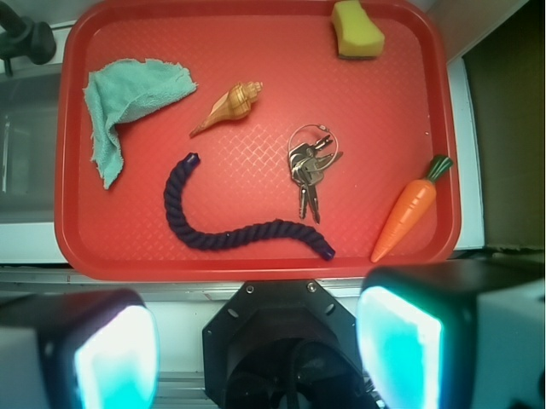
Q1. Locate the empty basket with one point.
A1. Empty basket not found.

Q2. pixel <344, 215> further than 26 inches from cam
Answer yes or no.
A2. No.

Q3. How distant is pixel <369, 194> from pixel <121, 228>? Use inches. Number only.
A3. 10.2

Q4. Is a shell visible? Answer yes or no.
A4. Yes.

